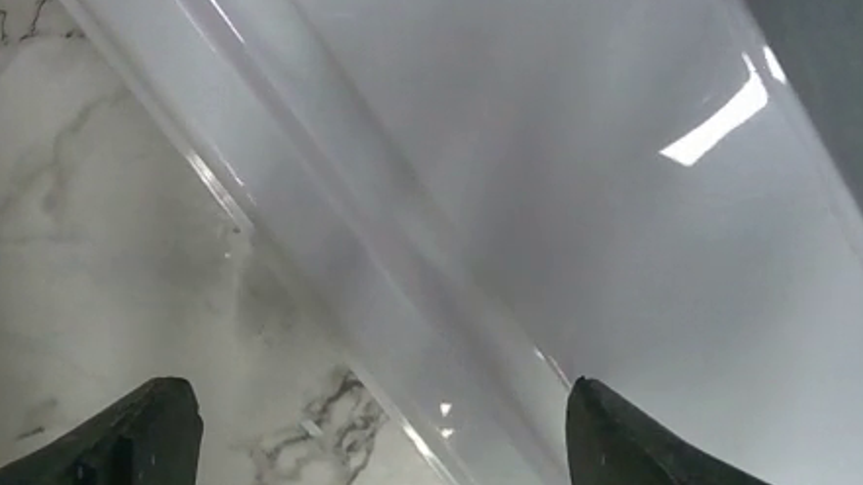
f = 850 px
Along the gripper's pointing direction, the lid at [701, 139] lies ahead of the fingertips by 1.5 inches.
